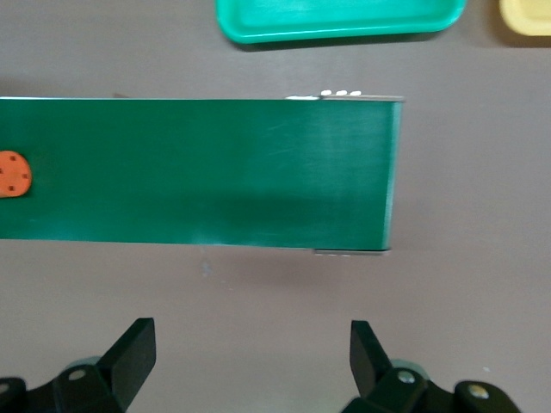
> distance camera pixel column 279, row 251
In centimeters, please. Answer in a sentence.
From the viewpoint of this photo, pixel column 279, row 251 is 42.8 centimeters away.
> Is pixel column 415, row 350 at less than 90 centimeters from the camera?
yes
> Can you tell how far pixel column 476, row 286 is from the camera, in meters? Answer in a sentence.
In camera coordinates, pixel column 476, row 286 has a depth of 0.427 meters.
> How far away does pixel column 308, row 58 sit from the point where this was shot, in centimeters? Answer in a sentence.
The distance between the lens and pixel column 308, row 58 is 37.3 centimeters.
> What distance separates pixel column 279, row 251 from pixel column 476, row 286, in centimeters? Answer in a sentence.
Pixel column 279, row 251 and pixel column 476, row 286 sit about 25.9 centimeters from each other.
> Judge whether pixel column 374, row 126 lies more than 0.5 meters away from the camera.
no
